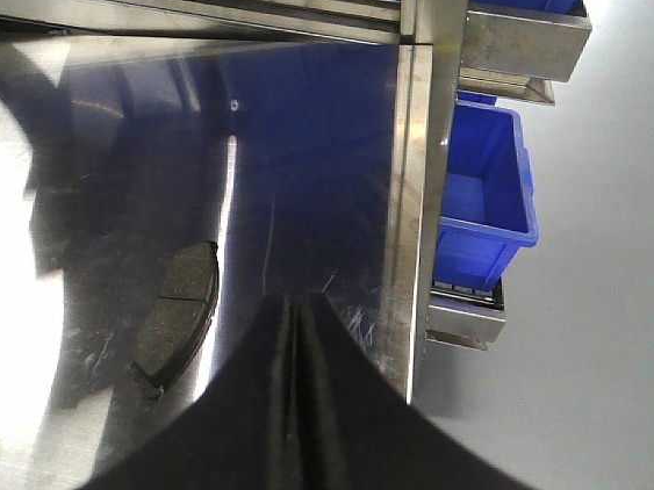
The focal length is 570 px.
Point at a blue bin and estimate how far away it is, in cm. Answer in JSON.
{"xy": [486, 243], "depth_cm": 96.6}
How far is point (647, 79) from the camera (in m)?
1.777
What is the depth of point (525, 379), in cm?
114.1
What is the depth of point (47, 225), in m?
0.444
